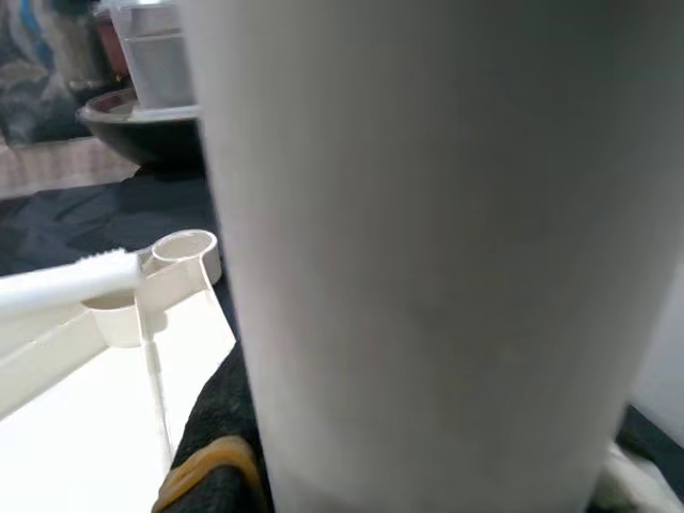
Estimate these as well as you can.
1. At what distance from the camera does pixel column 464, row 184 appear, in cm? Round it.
About 4cm.
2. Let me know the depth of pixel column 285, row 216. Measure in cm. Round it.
About 5cm.
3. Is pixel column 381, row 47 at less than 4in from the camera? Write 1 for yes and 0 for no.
1
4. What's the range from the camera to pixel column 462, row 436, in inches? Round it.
About 2in.
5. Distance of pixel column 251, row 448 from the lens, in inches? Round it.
About 3in.
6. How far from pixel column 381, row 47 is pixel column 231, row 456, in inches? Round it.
About 2in.
